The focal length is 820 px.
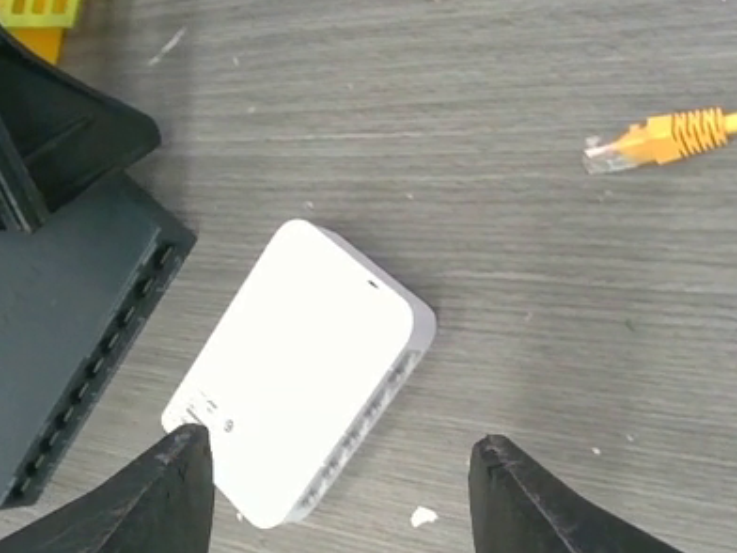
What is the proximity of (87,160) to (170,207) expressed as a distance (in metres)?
0.05

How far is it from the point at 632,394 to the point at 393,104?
142 mm

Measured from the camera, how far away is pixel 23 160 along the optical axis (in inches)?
11.67

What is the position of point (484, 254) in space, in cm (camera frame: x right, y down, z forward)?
(4.1, -0.7, 29.6)

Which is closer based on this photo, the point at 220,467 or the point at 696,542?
the point at 696,542

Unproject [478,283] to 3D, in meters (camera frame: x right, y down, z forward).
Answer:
(0.039, 0.003, 0.295)

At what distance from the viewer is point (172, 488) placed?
11.4 centimetres

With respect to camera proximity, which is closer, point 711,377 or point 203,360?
point 711,377

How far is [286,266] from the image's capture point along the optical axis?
0.31 meters

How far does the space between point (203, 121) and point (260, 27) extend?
0.154 ft

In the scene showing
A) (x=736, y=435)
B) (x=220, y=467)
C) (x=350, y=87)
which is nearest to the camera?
(x=736, y=435)

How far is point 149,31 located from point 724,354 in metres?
0.29

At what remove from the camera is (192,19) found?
0.38 m

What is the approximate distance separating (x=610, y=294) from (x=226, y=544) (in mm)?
184

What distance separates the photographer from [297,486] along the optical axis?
29.2cm

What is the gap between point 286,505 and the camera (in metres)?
0.29

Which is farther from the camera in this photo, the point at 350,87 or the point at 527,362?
the point at 350,87

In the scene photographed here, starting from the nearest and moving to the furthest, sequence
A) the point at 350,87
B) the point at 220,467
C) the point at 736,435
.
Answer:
the point at 736,435 → the point at 220,467 → the point at 350,87

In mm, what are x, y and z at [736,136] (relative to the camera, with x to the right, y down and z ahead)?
(116, -44, 263)

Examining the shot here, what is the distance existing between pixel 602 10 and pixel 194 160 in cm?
18.0

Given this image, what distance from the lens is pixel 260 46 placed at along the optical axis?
357 millimetres

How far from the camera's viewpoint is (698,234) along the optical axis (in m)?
0.26

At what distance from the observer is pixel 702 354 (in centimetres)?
25.7
